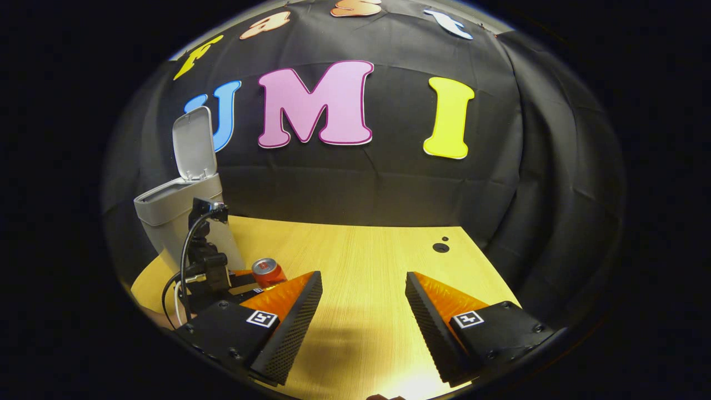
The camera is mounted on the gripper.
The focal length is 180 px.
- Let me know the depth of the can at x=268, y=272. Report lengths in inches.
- approximately 10 in
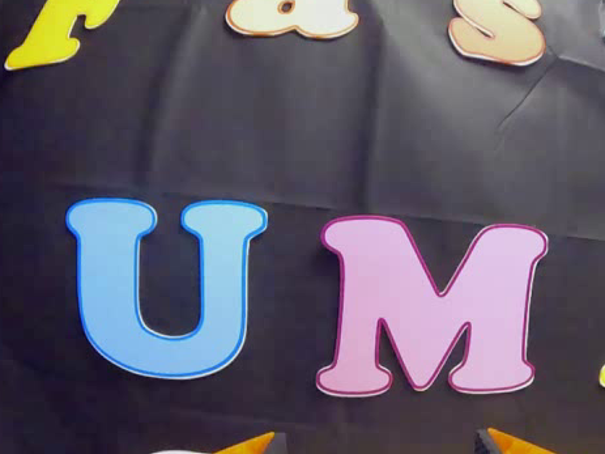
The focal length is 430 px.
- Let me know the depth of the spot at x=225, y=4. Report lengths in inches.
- approximately 27 in
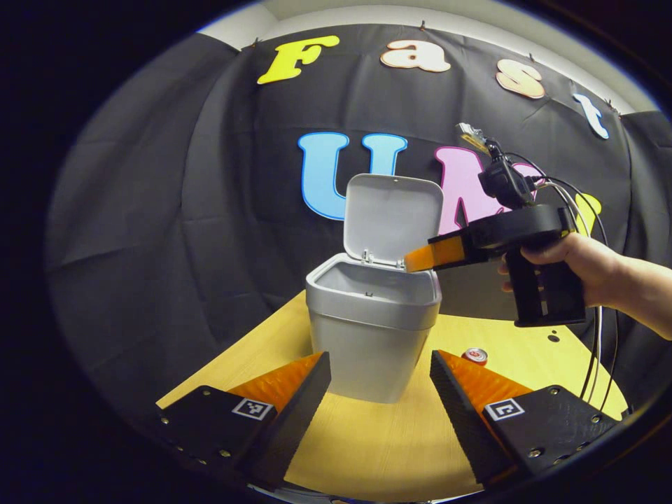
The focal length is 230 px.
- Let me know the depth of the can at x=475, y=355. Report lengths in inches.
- approximately 15 in
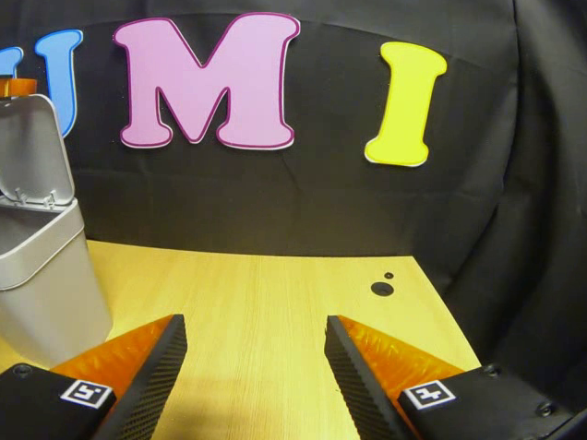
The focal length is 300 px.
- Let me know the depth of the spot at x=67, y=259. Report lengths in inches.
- approximately 12 in
